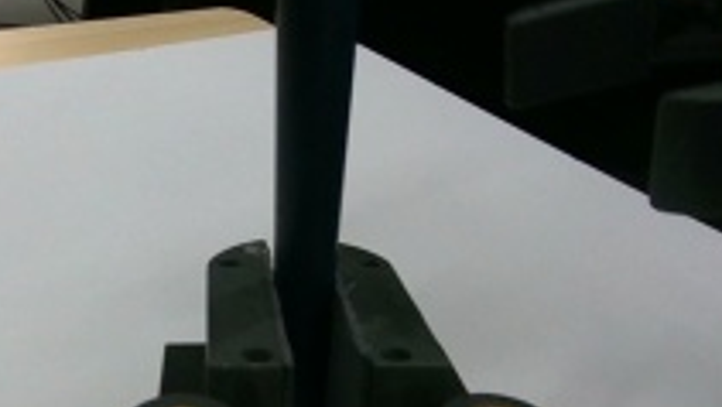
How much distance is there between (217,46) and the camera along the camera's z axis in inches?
21.80

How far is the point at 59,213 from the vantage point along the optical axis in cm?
32.7

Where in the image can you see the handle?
(313, 100)

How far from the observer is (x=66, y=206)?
333 millimetres

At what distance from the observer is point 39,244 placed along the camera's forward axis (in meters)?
0.304

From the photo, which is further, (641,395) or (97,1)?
(97,1)

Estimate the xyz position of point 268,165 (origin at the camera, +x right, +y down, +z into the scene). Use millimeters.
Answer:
(-54, -21, 425)

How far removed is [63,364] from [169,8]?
133.8cm

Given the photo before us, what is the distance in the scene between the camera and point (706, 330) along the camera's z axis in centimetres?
41.8

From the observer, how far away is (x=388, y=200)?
434 millimetres

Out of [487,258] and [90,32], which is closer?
[487,258]

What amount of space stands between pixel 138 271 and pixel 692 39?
0.218 meters

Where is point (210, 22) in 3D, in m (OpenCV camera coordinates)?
(-0.134, -0.159, 0.651)

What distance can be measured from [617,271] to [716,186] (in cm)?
30.3

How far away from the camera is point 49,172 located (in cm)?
35.3

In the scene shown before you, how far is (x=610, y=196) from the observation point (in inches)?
20.81

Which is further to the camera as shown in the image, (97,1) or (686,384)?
(97,1)

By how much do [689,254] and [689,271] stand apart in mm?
23
